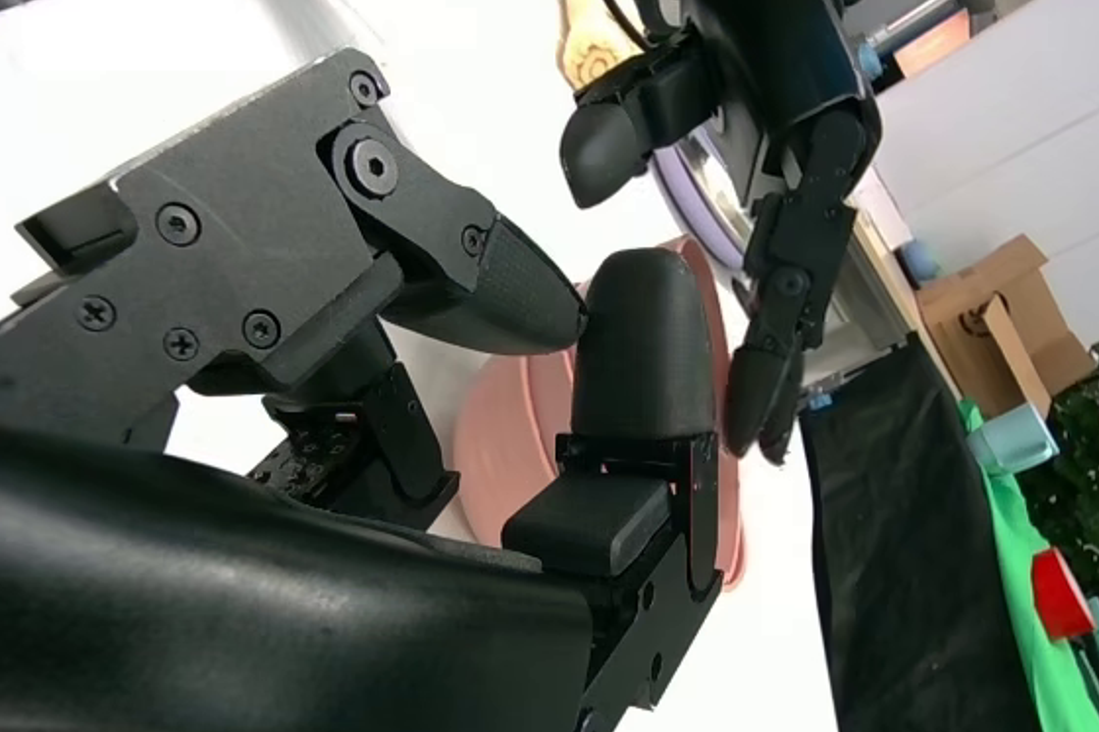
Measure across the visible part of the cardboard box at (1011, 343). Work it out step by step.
Real size: about 41.1 cm
Endpoints: (972, 268), (1047, 410)
Size in pixels = sqrt((1047 - 972)^2 + (410 - 268)^2) = 161 px
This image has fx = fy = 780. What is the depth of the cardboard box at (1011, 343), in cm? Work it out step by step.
Depth = focal length * real size / size in pixels = 780 * 41.1 / 161 = 199.1 cm
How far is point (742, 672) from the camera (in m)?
0.430
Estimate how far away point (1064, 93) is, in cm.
198.6
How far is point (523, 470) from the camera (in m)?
0.259
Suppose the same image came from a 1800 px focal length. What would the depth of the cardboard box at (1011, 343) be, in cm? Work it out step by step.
Depth = focal length * real size / size in pixels = 1800 * 41.1 / 161 = 459.5 cm
